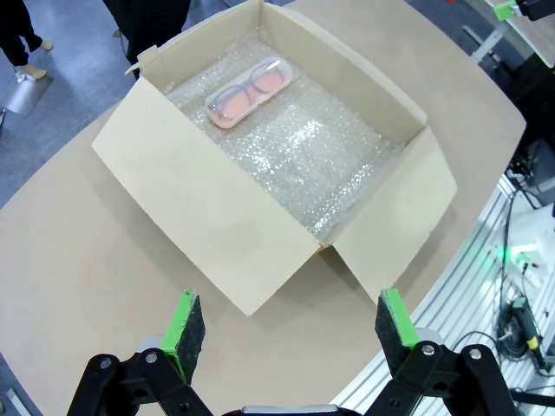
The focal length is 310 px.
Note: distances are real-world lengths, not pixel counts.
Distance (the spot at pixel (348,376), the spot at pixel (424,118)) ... 0.415m
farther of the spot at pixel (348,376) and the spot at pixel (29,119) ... the spot at pixel (29,119)
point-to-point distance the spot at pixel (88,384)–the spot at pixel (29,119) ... 1.987m
